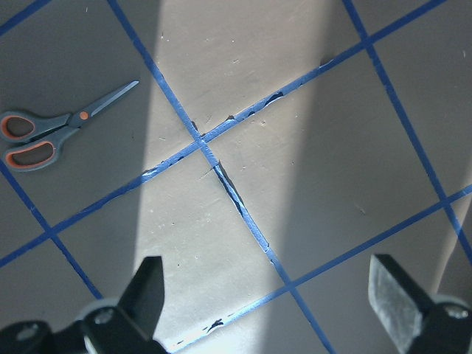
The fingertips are 29.0 centimeters off the work surface.
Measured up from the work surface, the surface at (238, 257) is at 0.0 centimeters.
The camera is 43.7 centimeters above the work surface.
